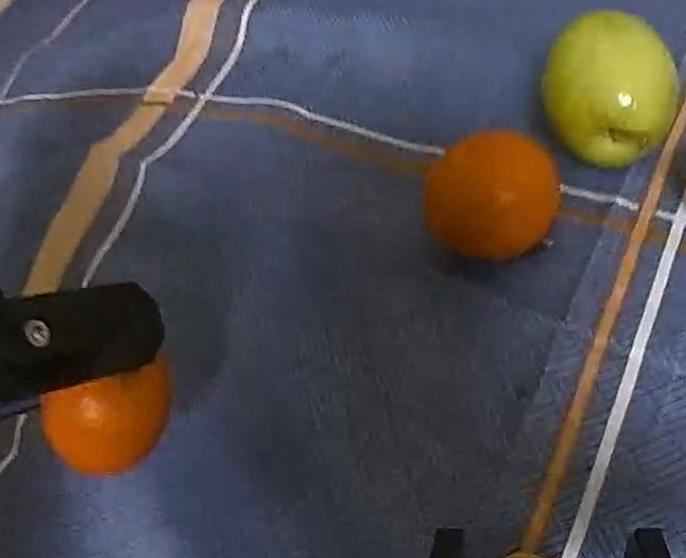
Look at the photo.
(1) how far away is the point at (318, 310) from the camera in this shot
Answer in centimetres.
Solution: 18.6 cm from the camera.
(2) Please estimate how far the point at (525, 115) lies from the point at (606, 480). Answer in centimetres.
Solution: Estimated: 11.5 cm.
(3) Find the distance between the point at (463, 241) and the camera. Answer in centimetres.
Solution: 16.1 cm from the camera.
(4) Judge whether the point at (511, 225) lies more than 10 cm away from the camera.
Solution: yes
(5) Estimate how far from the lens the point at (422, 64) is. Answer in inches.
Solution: 8.9 in, roughly.
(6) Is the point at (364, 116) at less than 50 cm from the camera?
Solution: yes
